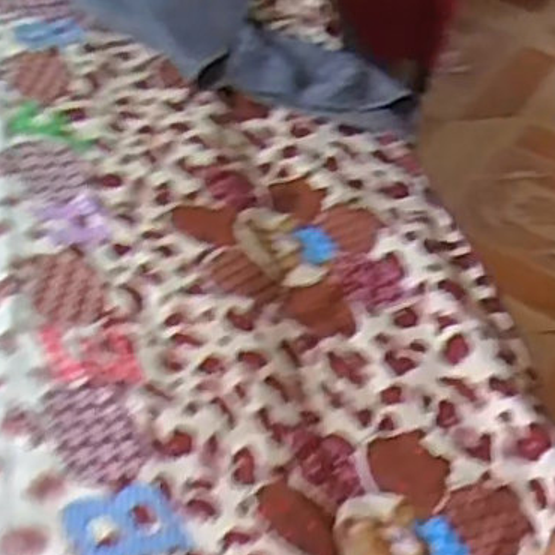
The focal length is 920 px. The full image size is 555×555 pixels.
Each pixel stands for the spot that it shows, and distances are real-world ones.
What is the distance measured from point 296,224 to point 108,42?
1.020 feet

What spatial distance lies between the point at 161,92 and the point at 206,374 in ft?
1.134

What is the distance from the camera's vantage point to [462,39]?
2130mm

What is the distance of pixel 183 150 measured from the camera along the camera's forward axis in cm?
86.2

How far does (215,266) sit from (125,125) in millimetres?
199

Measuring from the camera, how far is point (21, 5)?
992mm

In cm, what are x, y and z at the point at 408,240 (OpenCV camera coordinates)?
(11.5, -3.2, 81.8)

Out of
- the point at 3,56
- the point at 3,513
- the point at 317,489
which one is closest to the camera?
the point at 3,513

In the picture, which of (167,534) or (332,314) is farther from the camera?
(332,314)

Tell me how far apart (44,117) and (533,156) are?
131.9cm

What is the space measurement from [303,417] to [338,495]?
2.44 inches

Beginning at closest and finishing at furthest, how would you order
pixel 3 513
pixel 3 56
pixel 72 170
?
pixel 3 513 → pixel 72 170 → pixel 3 56

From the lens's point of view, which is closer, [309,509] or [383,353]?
[309,509]

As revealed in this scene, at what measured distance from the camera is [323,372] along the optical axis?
0.728m

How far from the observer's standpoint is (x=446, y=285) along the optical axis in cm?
78.8

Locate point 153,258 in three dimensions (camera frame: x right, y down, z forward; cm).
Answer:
(-10.4, -1.6, 76.6)

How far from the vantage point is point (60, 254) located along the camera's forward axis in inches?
29.76

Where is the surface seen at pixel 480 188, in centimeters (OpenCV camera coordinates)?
(39.8, -17.5, 183.2)

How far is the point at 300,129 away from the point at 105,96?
19.7 centimetres

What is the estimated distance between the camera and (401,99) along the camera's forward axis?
37.67 inches

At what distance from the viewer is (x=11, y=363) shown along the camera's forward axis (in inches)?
26.59

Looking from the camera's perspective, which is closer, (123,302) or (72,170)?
(123,302)

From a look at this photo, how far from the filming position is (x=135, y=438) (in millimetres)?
646
